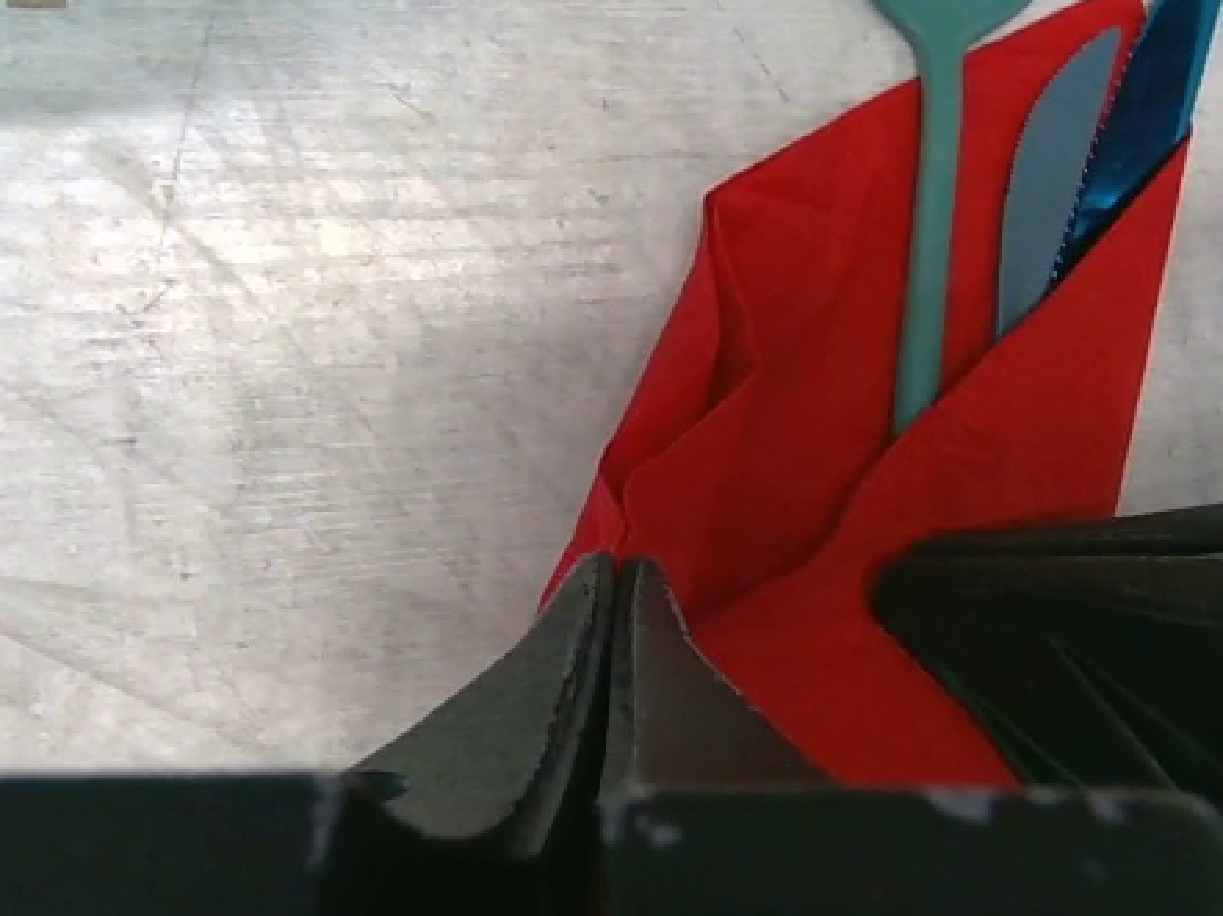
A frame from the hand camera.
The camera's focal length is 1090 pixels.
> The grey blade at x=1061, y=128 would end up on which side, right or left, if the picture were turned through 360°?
Right.
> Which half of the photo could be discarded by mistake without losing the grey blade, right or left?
Left.
